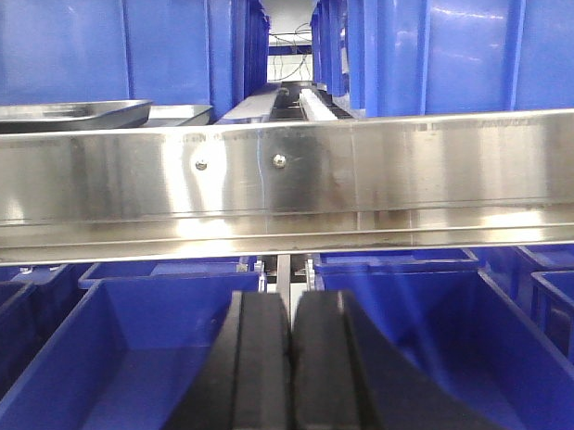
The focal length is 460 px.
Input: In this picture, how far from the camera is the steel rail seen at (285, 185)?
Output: About 31.1 centimetres.
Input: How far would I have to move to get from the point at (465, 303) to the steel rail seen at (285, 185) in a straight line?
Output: About 71.4 centimetres.
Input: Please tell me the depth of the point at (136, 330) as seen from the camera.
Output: About 92.2 centimetres.
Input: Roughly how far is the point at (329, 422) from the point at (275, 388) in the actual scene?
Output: About 1.2 centimetres.
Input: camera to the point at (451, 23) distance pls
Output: About 31.1 centimetres.
